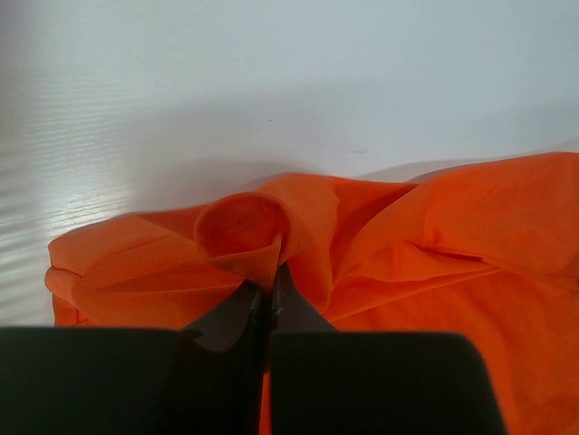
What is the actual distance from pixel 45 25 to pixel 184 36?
0.079 m

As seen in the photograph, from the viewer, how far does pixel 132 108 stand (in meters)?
0.233

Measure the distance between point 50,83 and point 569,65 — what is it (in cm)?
45.7

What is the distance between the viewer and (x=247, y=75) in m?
0.258

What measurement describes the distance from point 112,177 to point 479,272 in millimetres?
310

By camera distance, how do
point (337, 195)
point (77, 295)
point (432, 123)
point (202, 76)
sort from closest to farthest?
point (77, 295)
point (202, 76)
point (337, 195)
point (432, 123)

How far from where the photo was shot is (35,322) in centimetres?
22.2

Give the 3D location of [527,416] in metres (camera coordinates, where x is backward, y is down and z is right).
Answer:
(-0.345, 0.190, 0.227)

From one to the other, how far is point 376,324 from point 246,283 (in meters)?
0.221

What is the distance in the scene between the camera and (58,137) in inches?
8.66

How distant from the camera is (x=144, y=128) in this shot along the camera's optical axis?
0.777 ft

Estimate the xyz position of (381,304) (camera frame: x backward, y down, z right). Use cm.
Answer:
(-30.2, 7.2, 7.6)

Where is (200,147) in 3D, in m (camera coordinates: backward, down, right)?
(-0.250, -0.048, -0.061)

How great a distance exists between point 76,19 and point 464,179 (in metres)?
0.313

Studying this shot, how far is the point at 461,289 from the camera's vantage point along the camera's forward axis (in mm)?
333

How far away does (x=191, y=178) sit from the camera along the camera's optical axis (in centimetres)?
25.0

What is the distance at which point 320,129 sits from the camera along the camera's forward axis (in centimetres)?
28.0

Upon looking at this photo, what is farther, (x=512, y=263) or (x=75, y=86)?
(x=512, y=263)

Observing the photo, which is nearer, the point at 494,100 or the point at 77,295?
the point at 77,295

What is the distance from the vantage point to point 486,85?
1.098 ft

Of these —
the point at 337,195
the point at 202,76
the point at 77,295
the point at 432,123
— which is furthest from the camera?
the point at 432,123

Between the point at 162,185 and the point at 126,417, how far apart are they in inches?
9.02

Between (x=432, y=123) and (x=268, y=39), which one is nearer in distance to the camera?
(x=268, y=39)
